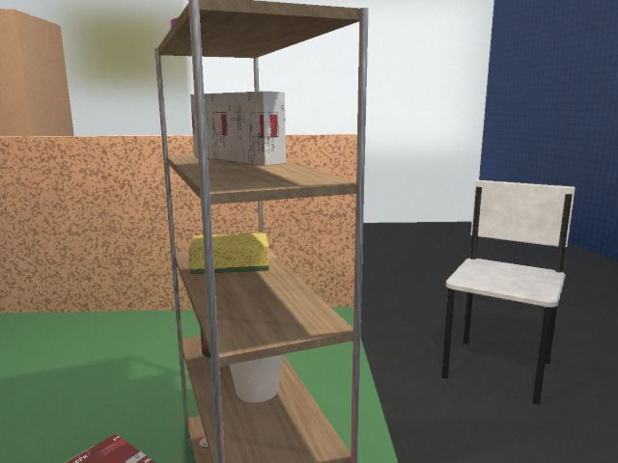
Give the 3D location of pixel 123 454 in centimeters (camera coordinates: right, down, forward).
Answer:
(-29.0, 34.9, 75.3)

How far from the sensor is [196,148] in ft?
2.40

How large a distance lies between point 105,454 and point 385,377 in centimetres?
161.5

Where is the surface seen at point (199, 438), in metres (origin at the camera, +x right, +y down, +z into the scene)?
(-0.188, 0.355, 0.826)

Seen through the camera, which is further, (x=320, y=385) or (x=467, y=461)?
(x=467, y=461)

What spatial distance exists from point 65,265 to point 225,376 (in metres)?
0.83

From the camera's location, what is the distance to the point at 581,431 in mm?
1822

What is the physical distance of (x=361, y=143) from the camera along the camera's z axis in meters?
0.46

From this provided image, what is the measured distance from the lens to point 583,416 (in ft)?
6.27

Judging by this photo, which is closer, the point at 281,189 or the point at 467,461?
the point at 281,189

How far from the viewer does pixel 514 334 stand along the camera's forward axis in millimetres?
2601

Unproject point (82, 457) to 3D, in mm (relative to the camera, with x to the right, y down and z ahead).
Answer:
(-351, 351, 747)

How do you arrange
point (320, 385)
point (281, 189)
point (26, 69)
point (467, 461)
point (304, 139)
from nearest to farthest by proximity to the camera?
point (281, 189), point (320, 385), point (304, 139), point (467, 461), point (26, 69)

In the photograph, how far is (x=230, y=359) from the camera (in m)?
0.47

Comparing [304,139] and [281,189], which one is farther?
[304,139]

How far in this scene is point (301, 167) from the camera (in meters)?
0.60

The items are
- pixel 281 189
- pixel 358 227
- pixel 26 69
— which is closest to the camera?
pixel 281 189

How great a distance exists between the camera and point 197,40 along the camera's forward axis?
38.6 centimetres

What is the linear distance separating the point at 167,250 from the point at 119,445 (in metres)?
0.63

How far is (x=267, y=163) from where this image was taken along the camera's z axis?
0.62 m

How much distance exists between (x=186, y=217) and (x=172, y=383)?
1.532 feet

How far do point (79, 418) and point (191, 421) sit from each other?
216 millimetres

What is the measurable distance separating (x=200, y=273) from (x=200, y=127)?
1.088 ft
